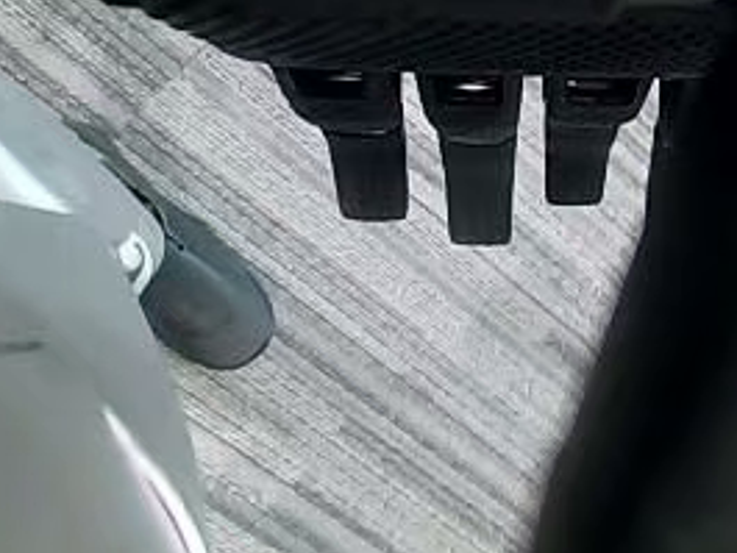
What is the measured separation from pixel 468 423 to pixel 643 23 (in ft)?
1.86

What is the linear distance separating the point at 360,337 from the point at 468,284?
0.08m

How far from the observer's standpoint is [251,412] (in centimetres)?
60.9

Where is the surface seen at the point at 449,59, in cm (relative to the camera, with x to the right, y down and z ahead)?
(0.8, -2.2, 8.7)

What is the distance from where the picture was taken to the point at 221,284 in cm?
57.0

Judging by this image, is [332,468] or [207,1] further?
[332,468]

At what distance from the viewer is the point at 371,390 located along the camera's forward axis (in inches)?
24.06

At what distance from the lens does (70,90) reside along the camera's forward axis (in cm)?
57.0

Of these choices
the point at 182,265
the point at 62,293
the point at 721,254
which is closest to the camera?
the point at 721,254

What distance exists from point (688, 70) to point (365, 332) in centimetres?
53.1

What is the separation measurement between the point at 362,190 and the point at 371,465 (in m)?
0.49

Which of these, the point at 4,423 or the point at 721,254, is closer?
the point at 721,254

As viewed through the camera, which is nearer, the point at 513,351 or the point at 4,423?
the point at 4,423

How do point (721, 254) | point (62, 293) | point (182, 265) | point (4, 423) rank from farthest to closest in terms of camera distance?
1. point (182, 265)
2. point (62, 293)
3. point (4, 423)
4. point (721, 254)

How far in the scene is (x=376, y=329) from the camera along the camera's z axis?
604 millimetres

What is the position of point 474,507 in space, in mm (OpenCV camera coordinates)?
(79, 170, 631)

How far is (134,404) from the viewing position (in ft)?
0.83

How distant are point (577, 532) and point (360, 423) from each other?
54.1 centimetres

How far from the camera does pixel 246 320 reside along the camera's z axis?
58.3cm

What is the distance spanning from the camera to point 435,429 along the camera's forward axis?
61.9cm

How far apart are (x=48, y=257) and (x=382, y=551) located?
412 millimetres

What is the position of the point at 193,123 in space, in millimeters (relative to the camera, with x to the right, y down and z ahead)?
(-107, -98, 575)

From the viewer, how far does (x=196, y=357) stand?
59.5 centimetres
